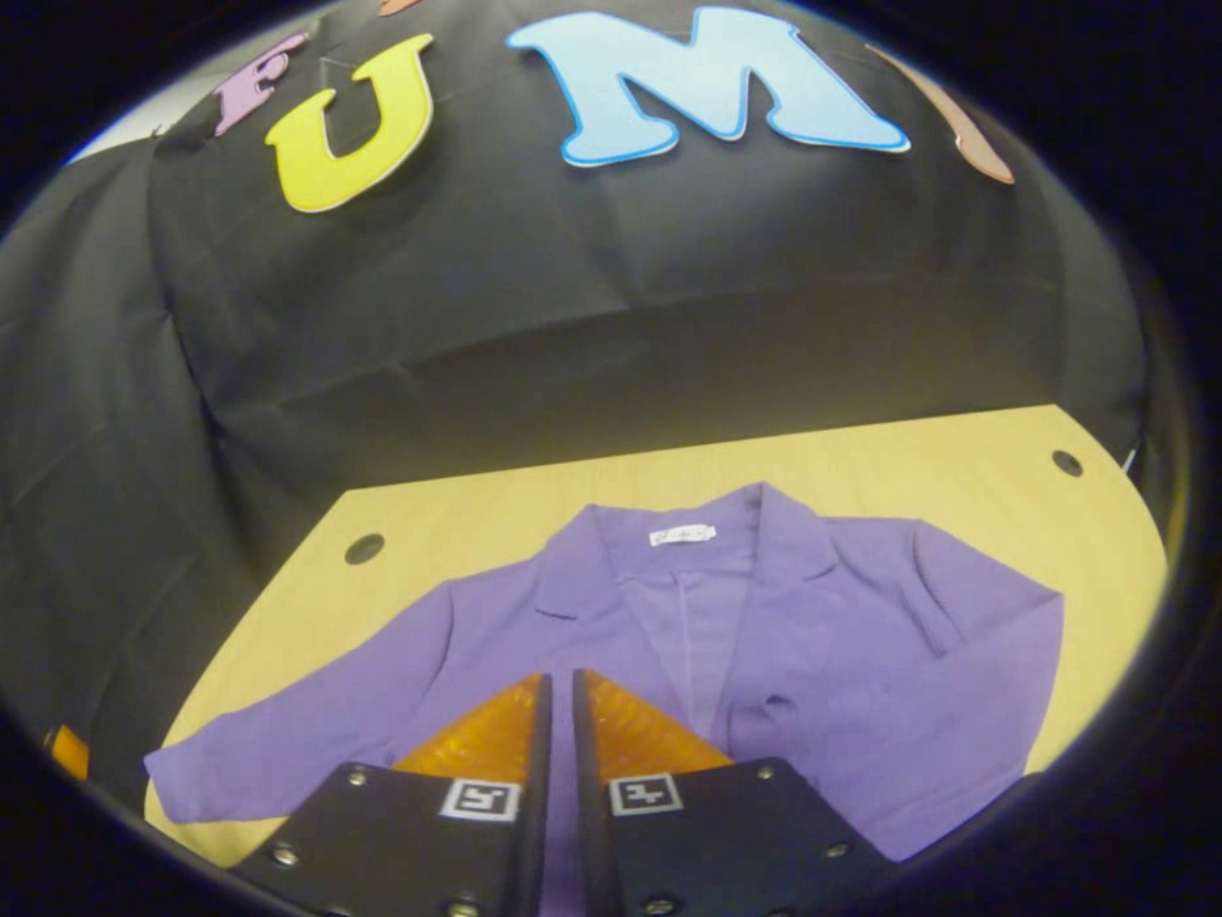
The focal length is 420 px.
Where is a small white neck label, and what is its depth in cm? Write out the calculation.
Pixel: (683, 535)
Endpoints: (648, 537), (716, 531)
Apparent span = √((716 - 648)² + (537 - 531)²) = 68 px
Physical span ≈ 5.7 cm
Depth = focal length · physical span / apparent span = 420 · 5.7 / 68 = 35.2 cm
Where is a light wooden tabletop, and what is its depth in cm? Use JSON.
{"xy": [896, 485], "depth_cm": 29.7}
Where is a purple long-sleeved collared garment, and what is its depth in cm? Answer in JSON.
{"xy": [829, 656], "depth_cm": 19.8}
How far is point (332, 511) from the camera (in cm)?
56.8
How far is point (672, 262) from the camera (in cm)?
33.1
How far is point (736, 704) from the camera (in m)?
0.191
